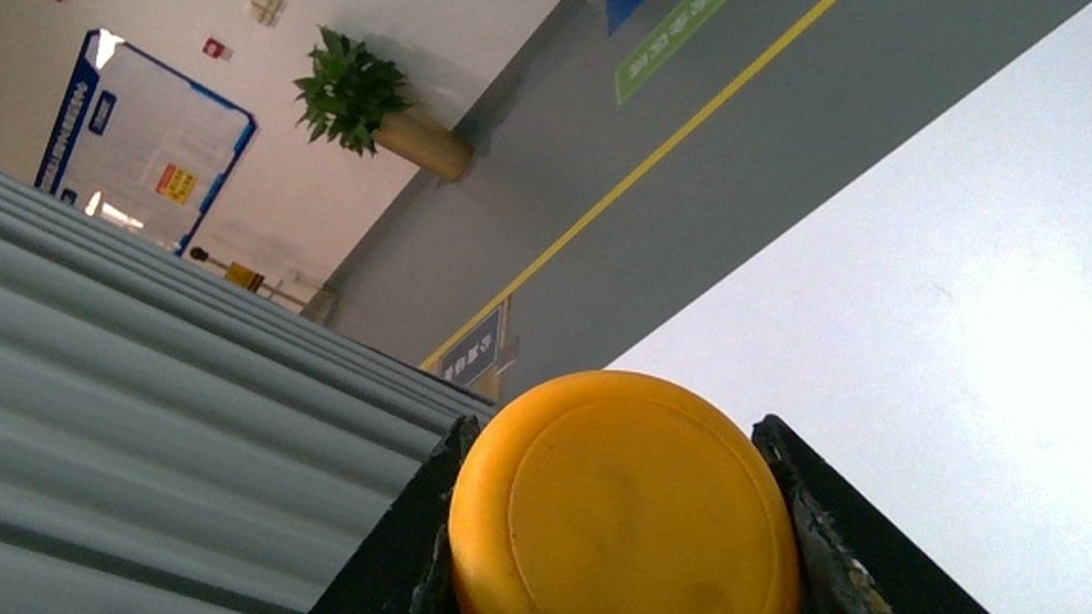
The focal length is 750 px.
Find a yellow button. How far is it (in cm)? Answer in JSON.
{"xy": [624, 543], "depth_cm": 7.7}
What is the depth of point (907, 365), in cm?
43.4
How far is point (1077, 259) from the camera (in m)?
0.38
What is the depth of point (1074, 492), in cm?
33.3
